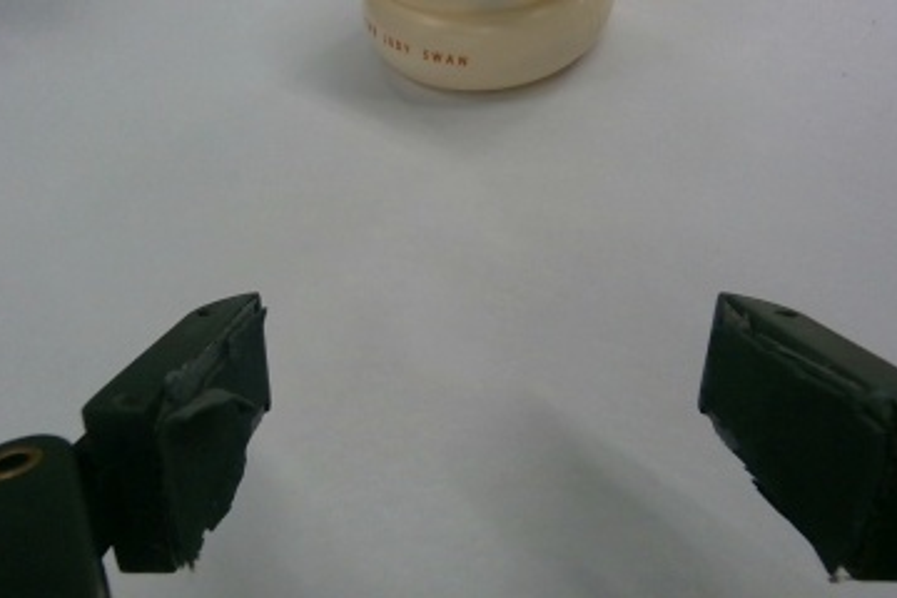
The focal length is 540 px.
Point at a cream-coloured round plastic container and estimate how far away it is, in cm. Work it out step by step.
Pixel: (464, 43)
Opposite edges: (377, 44), (589, 44)
Span in pixels = 589 − 377 = 212 px
Physical span ≈ 8.1 cm
Depth = focal length × physical span ÷ span in pixels = 540 × 8.1 ÷ 212 = 20.6 cm
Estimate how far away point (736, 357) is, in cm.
8.5
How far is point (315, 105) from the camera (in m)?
0.226
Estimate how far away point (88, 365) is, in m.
0.165
